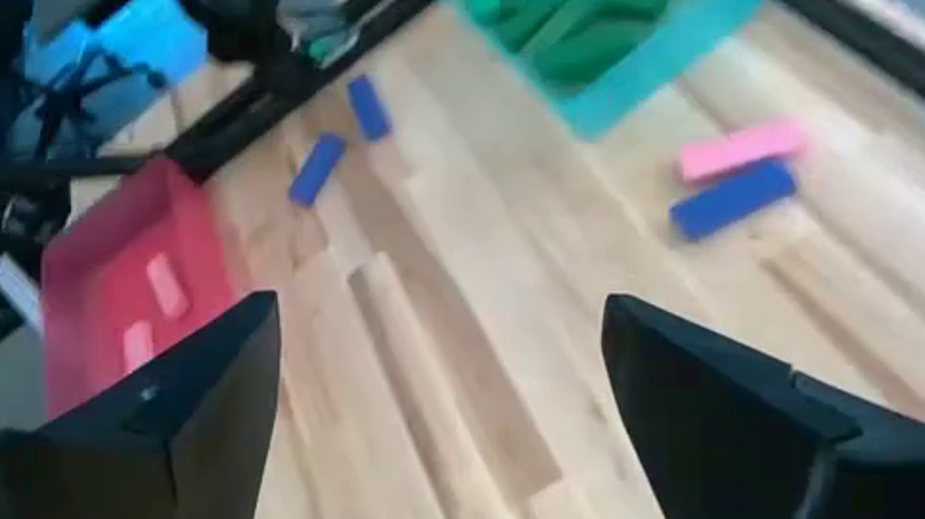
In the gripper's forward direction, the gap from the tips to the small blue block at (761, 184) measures 11.4 inches.
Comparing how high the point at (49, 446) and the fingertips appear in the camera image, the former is lower.
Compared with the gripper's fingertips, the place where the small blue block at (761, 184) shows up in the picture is higher.
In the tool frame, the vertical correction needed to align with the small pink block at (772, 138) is 1.7 inches down.
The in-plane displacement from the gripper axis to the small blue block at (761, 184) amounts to 8.8 inches to the right and 2.7 inches down.
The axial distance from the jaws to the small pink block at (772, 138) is 12.2 inches.
